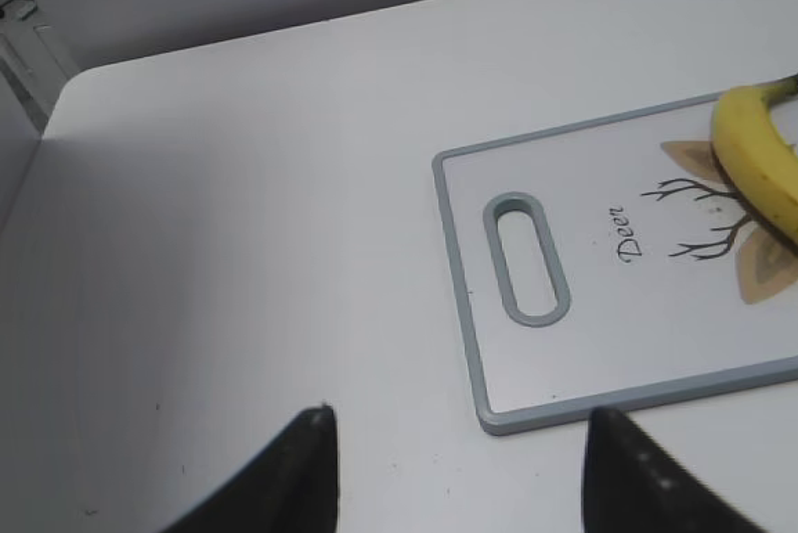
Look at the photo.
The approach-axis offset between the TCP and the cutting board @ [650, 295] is 25.6 centimetres.
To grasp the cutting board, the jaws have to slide right.
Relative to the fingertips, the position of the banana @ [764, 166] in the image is higher.
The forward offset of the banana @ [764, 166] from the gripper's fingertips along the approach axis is 28.9 centimetres.
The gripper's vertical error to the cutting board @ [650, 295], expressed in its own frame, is 7.6 centimetres down.
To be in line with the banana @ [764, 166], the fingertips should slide 18.0 centimetres right.
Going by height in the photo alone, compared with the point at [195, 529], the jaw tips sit higher.
